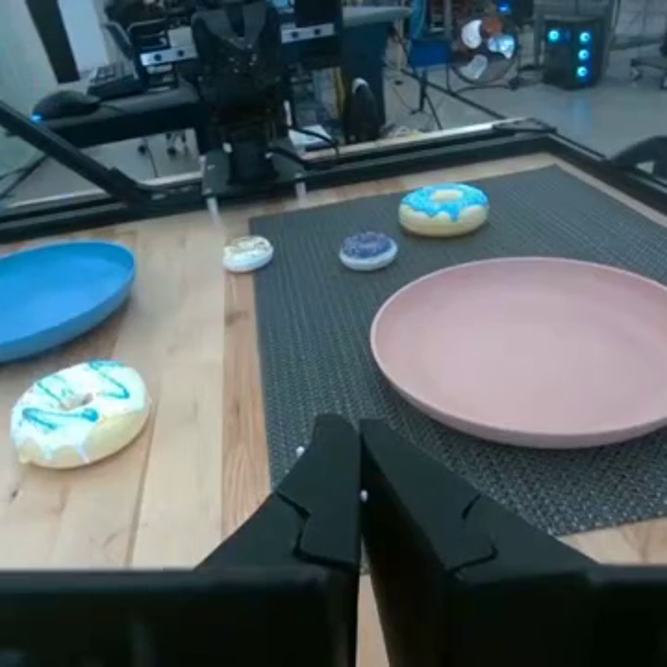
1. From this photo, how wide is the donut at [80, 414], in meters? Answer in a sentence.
To fit around the donut at [80, 414], the fingers should spread 0.080 m.
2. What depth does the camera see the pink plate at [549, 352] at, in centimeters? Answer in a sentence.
The z-distance from the camera to the pink plate at [549, 352] is 37.8 cm.
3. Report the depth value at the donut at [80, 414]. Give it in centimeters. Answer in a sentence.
The estimated depth of the donut at [80, 414] from the camera is 34.9 cm.
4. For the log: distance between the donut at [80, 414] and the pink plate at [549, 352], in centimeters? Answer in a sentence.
Between the donut at [80, 414] and the pink plate at [549, 352], the distance is 28.8 cm.
